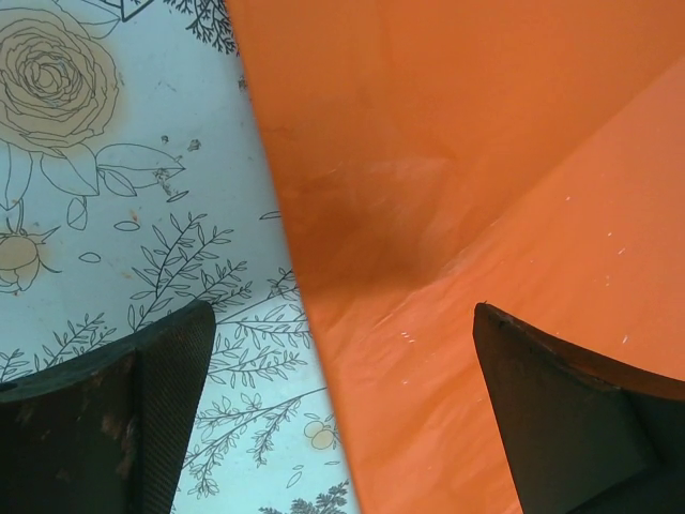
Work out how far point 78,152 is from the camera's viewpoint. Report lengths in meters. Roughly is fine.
The camera is 0.13 m from point 78,152.
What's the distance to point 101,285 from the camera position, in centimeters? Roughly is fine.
The depth is 14 cm.
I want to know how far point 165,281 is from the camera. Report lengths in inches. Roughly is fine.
About 6 in.
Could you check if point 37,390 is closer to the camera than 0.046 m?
no
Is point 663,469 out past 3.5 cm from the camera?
yes
